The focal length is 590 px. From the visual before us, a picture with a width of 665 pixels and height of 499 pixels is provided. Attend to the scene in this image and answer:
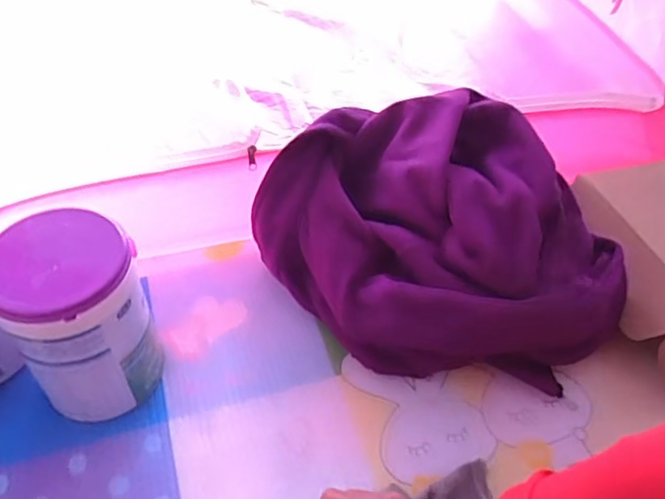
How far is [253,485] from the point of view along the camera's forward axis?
23.43 inches

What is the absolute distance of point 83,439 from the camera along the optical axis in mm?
607

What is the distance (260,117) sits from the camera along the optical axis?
3.191ft

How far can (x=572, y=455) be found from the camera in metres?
0.621

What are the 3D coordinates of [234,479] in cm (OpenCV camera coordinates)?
(-9.9, 23.2, 59.5)

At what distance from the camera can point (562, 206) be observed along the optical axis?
0.637 meters

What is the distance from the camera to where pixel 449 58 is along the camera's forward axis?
1.091 meters

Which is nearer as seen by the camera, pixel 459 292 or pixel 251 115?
pixel 459 292

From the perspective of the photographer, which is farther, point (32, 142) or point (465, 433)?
point (32, 142)

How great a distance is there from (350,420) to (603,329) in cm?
28.5

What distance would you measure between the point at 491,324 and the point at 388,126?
25.7 cm

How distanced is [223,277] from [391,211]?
0.242 m

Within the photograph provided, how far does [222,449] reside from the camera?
610 millimetres

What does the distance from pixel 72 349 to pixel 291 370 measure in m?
0.244

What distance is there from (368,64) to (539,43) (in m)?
0.321

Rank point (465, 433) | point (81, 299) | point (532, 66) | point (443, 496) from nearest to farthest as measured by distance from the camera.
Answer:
point (81, 299) < point (443, 496) < point (465, 433) < point (532, 66)

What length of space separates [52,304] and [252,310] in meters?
0.276

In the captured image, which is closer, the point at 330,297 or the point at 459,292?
the point at 459,292

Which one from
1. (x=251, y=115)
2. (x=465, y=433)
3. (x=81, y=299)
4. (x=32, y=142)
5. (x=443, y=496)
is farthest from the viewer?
(x=32, y=142)

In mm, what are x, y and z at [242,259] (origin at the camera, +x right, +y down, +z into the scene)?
(-119, 13, 778)

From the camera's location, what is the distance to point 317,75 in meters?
1.055

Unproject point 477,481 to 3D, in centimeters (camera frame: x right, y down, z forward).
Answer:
(14.2, 22.8, 58.2)

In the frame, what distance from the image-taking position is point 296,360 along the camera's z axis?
0.681 metres
